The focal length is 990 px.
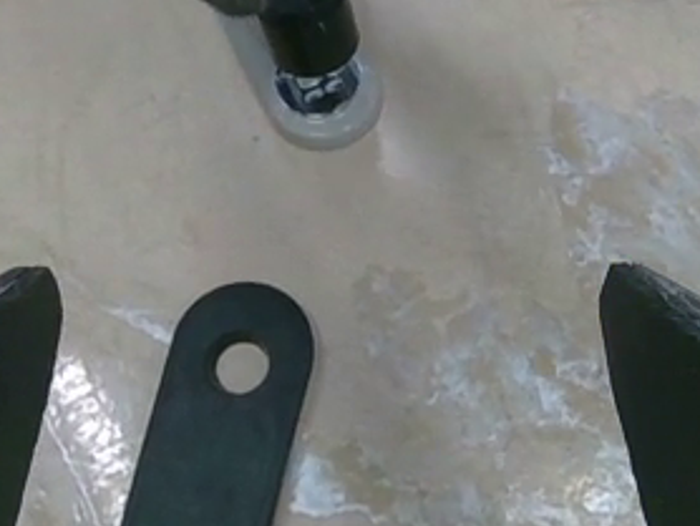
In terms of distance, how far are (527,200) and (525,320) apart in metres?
0.04

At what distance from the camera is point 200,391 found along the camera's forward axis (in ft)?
0.94

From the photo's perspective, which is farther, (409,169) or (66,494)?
(409,169)

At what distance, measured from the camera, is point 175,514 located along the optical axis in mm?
276

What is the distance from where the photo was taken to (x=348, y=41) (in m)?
0.28

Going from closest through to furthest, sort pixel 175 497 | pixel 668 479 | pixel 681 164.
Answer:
1. pixel 668 479
2. pixel 175 497
3. pixel 681 164

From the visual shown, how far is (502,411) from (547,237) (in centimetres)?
5.4

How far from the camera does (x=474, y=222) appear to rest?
0.30 meters

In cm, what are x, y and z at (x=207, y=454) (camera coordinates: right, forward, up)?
(-4.0, 28.1, -5.3)

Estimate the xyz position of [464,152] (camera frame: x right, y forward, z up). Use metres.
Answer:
(0.036, 0.310, 0.035)

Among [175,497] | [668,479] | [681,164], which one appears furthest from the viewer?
[681,164]

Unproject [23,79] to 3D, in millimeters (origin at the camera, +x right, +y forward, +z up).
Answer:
(-113, 336, 63)

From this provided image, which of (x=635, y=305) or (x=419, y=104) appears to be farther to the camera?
(x=419, y=104)

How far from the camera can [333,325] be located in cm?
29.6

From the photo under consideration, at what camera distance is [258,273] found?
0.996ft

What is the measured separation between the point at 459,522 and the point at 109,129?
166 millimetres

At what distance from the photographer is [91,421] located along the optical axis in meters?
0.29

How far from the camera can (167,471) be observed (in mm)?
280

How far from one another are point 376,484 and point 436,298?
2.20 inches

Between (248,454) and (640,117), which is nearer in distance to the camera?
(248,454)

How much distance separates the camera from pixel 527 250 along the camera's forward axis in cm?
29.7

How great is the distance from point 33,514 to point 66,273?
72mm

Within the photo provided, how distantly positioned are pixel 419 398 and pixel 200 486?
0.07m
